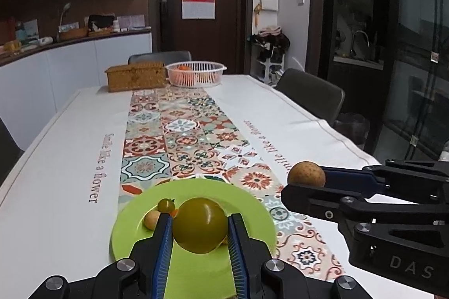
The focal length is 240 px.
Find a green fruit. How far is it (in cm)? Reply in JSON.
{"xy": [199, 224], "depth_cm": 10.5}
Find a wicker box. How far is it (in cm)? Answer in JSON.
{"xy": [136, 76], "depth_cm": 93.1}
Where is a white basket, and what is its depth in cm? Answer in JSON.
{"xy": [203, 74], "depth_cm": 91.8}
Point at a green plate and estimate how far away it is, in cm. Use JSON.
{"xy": [197, 277], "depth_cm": 25.7}
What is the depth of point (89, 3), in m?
1.592
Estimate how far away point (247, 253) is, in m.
0.085
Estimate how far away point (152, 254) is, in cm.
8.5
